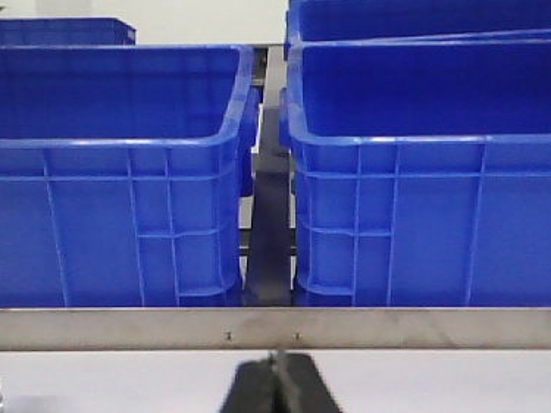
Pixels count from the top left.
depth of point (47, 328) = 59.5 cm
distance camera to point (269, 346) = 59.4 cm
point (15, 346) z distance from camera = 60.1 cm
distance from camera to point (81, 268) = 58.5 cm
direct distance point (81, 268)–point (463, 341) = 31.5 cm
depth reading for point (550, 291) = 58.3 cm
